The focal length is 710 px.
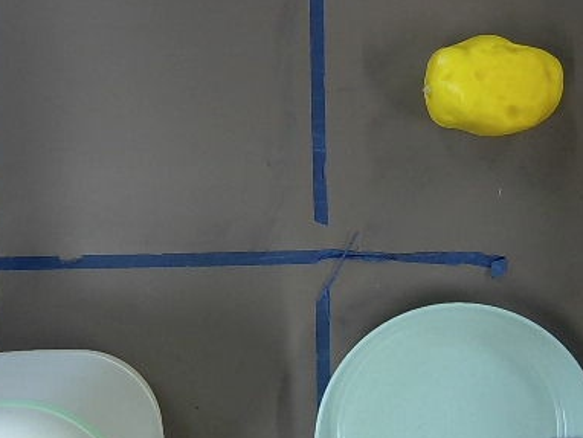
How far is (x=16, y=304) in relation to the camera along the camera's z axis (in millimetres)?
513

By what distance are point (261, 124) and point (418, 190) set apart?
0.122 m

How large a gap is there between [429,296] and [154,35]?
272 mm

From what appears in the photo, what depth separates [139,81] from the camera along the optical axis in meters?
0.501

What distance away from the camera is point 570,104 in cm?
50.2

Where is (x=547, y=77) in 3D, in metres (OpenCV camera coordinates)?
(0.164, -0.091, 0.453)

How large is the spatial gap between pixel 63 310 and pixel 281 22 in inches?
10.28

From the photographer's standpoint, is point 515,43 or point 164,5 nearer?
point 515,43

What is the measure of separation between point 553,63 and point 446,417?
256mm

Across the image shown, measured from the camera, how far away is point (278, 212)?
508 mm

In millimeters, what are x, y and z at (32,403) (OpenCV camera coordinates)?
(-133, 95, 363)

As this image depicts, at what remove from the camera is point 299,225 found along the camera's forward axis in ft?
1.669

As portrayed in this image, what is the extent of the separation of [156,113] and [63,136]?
69 mm

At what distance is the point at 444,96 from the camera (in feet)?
1.499

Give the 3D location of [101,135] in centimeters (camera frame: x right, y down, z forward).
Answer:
(-13.7, -6.0, 50.4)

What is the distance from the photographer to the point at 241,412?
1.703 ft

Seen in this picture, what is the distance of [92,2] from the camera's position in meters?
0.496

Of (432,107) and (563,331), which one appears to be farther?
(563,331)

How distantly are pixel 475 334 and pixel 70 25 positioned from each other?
1.187ft

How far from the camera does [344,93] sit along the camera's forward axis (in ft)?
1.646

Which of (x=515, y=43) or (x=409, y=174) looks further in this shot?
(x=409, y=174)
